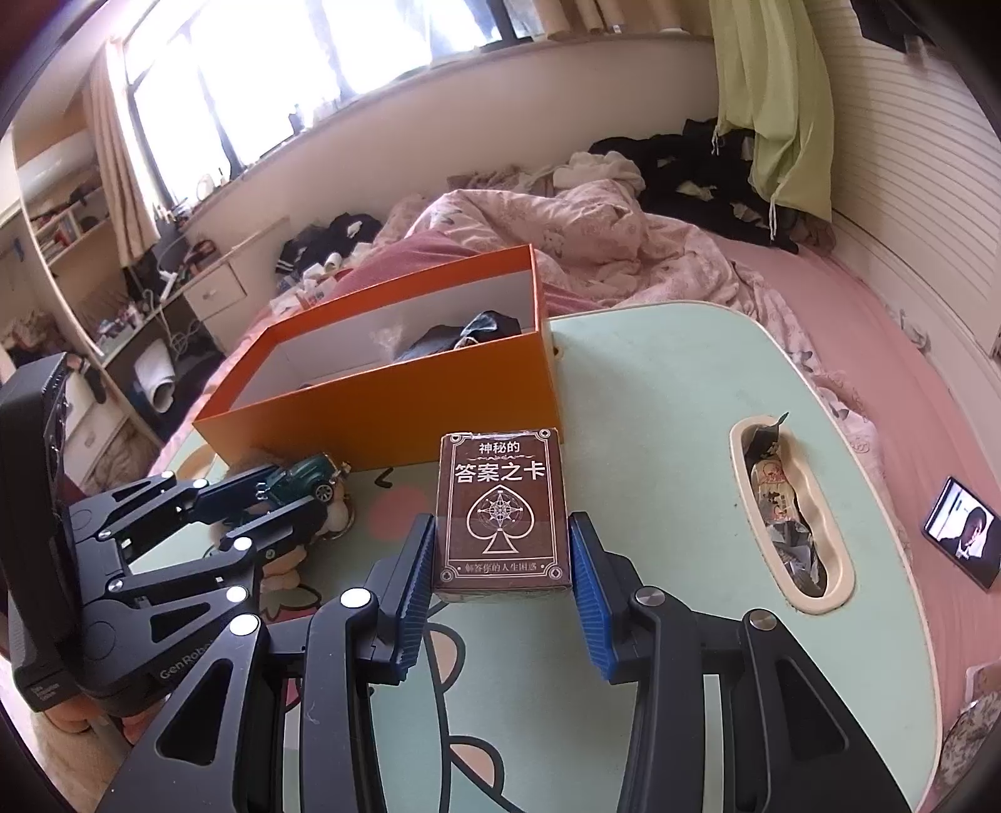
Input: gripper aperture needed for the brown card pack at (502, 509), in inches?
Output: 1.5
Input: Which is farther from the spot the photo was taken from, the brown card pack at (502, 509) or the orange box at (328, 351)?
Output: orange box
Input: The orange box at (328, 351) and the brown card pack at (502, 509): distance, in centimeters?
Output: 26.0
